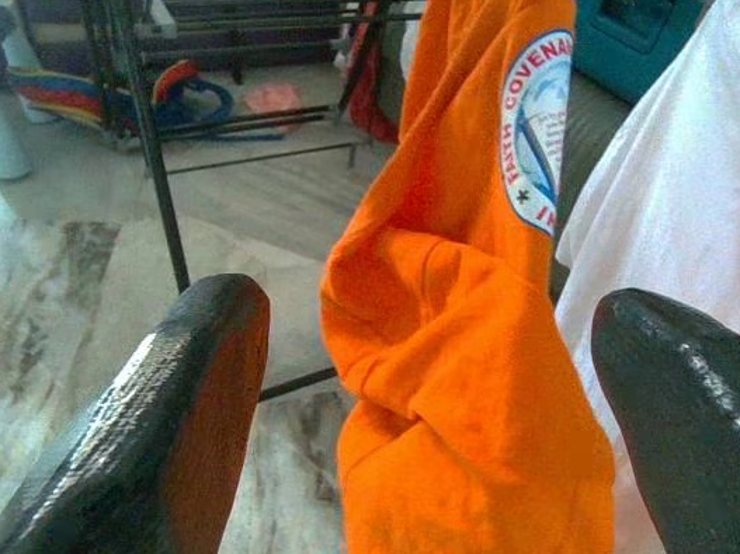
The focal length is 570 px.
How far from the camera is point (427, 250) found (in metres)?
0.29

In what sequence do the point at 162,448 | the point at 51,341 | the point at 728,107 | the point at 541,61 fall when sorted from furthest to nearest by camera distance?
1. the point at 51,341
2. the point at 728,107
3. the point at 541,61
4. the point at 162,448

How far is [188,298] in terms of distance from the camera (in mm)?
87

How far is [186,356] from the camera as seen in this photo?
0.07m

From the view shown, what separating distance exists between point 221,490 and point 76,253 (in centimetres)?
113.4

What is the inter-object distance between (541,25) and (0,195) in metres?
1.24

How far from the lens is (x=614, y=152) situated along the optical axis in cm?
57.7

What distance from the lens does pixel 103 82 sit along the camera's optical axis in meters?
1.15

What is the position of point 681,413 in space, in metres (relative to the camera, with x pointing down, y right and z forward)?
(0.018, 0.040, 0.072)

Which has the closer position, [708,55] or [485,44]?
[485,44]

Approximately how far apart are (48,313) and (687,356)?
3.551 feet

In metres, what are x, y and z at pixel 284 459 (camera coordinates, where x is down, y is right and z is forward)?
(0.271, -0.126, 0.855)

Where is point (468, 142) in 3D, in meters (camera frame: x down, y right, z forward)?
(-0.066, 0.048, 0.277)

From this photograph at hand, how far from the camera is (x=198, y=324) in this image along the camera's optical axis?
0.250ft

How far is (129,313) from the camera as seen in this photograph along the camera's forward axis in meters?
1.00

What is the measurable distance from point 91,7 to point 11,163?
40.3 cm

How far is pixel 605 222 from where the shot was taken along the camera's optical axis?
0.58 meters

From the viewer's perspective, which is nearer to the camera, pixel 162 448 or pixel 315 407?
pixel 162 448

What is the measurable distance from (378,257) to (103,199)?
103.4 centimetres

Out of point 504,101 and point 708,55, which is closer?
point 504,101

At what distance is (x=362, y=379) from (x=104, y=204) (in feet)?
3.40

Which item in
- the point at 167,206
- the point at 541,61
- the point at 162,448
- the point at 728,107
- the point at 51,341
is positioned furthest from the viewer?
the point at 51,341

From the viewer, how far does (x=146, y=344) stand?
0.242 feet
